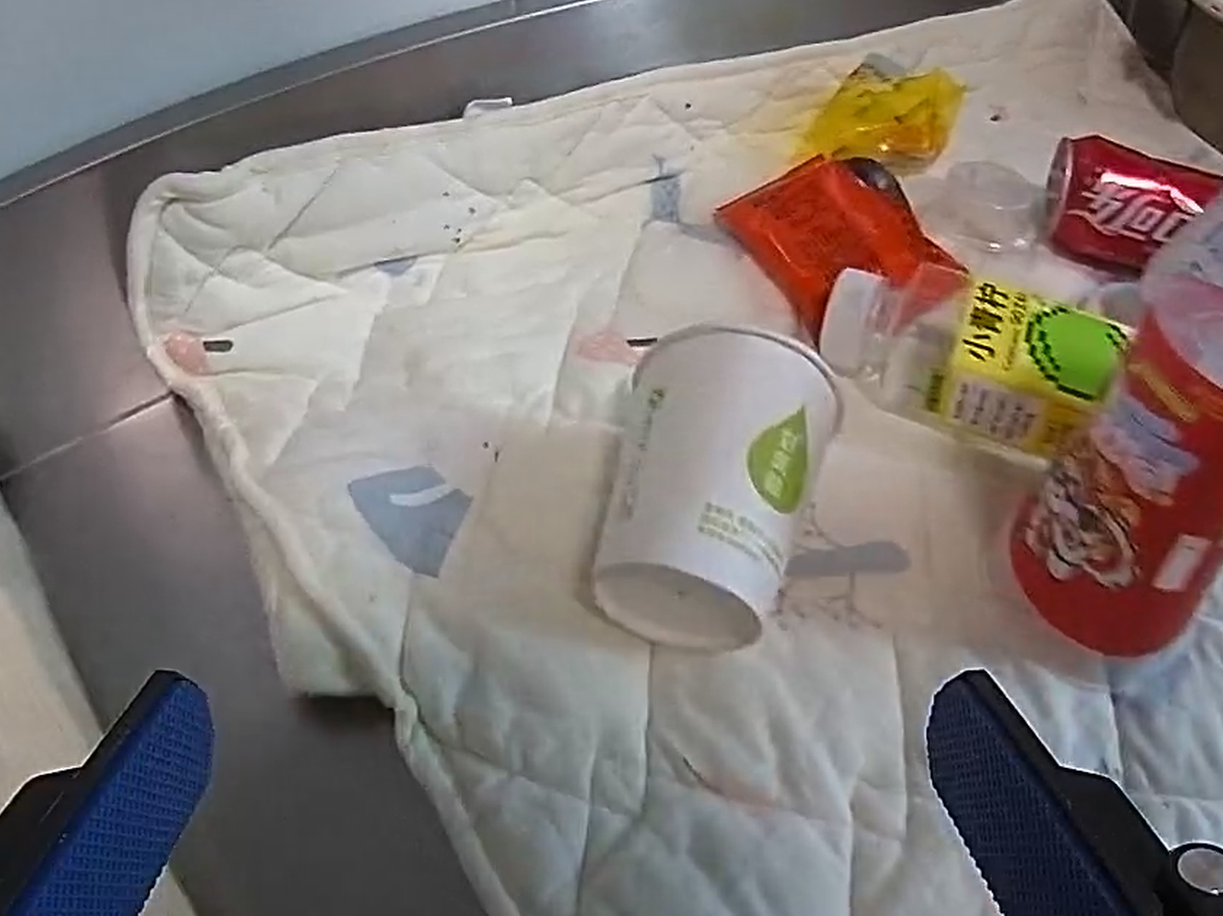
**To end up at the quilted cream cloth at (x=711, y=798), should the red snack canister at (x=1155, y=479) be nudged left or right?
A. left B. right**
A

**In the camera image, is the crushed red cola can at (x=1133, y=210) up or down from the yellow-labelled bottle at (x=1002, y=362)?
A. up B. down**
A

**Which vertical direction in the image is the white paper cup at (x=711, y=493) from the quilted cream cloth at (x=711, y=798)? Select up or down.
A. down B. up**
B

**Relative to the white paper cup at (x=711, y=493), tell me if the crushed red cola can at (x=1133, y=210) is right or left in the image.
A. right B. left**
A

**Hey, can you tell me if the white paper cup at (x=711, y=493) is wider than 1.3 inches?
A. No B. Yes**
B

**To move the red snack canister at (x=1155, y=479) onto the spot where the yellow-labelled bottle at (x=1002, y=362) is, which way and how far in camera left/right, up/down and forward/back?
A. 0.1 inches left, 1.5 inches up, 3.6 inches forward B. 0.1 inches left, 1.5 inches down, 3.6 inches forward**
A

